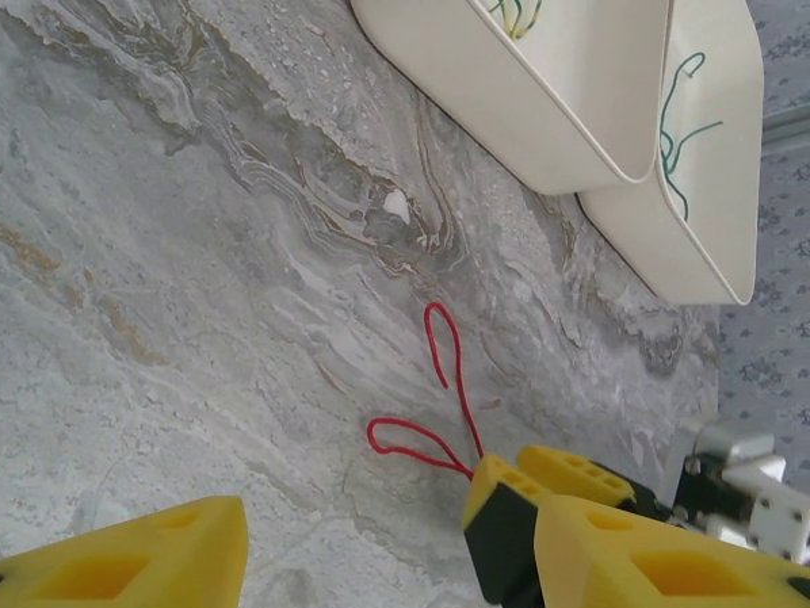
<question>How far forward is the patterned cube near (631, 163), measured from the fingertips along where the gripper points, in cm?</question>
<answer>This photo doesn't show any patterned cube.</answer>
<question>which way to nudge the arm for the trays near (512, 95), left or right</question>
<answer>Right</answer>
